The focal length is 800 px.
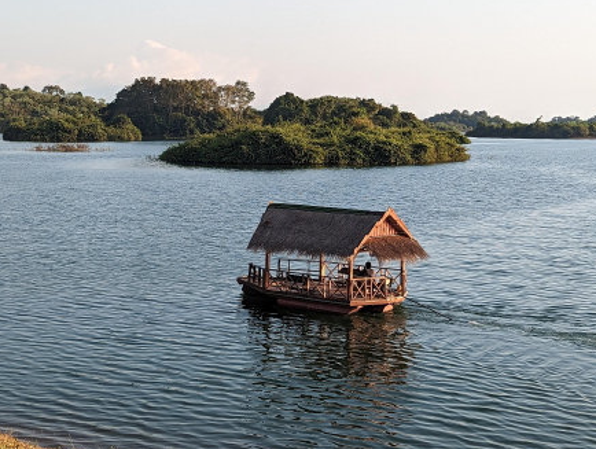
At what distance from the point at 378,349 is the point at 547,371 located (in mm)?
6445

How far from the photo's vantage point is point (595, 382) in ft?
93.5

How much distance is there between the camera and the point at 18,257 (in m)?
49.1

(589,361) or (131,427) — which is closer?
(131,427)

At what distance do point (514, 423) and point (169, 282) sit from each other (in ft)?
76.7

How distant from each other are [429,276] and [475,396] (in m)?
19.4

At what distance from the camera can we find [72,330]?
109ft

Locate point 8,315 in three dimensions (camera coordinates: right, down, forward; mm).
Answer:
(-12938, 4062, 35378)

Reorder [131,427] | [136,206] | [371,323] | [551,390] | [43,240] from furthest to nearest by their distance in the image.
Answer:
[136,206], [43,240], [371,323], [551,390], [131,427]

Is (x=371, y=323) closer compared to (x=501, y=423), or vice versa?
(x=501, y=423)

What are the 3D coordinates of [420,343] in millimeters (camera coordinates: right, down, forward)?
(5029, 4900, 33087)

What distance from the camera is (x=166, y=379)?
27502 millimetres

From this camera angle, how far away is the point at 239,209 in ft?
244

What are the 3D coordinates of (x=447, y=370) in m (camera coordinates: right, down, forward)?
(5.46, 5.34, 29.67)

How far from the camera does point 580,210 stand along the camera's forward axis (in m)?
76.3

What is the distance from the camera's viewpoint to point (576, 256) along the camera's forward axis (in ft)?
174

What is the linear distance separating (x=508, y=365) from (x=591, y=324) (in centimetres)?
790

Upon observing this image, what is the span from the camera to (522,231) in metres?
63.6

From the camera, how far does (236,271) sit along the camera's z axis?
1846 inches

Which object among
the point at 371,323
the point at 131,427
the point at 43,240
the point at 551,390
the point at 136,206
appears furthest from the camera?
the point at 136,206

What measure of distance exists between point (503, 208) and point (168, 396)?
58.1 m

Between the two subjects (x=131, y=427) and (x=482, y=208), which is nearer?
(x=131, y=427)

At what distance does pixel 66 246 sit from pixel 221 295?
58.4ft
